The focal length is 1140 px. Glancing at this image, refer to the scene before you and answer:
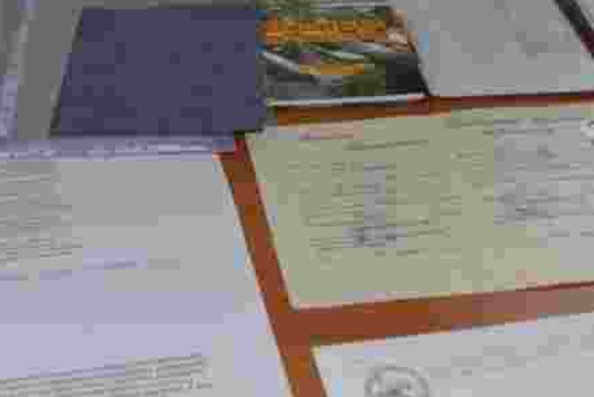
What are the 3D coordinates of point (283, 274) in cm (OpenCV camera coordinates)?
(-1, 5, 81)

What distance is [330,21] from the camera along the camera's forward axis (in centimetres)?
105

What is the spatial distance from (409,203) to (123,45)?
291 mm

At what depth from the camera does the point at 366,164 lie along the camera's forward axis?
2.98 ft

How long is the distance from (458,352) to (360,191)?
17 cm

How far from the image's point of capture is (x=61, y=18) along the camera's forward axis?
102 centimetres

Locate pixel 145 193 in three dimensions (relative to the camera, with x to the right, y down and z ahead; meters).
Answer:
(-0.12, 0.00, 0.87)

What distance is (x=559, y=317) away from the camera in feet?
2.59

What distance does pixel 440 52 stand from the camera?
3.42 feet

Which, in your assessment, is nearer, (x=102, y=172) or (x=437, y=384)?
(x=437, y=384)

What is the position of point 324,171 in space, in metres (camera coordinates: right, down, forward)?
(0.02, -0.02, 0.90)

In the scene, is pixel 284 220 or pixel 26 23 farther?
pixel 26 23

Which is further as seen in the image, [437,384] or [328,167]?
[328,167]

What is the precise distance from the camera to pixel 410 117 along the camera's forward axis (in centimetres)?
96

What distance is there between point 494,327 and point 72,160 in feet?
1.14

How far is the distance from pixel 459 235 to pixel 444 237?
0.04 ft

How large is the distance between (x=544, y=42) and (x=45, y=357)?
22.2 inches

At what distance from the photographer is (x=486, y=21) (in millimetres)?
1091

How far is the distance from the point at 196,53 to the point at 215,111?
81 mm

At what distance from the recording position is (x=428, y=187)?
0.89m

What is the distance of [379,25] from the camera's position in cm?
104
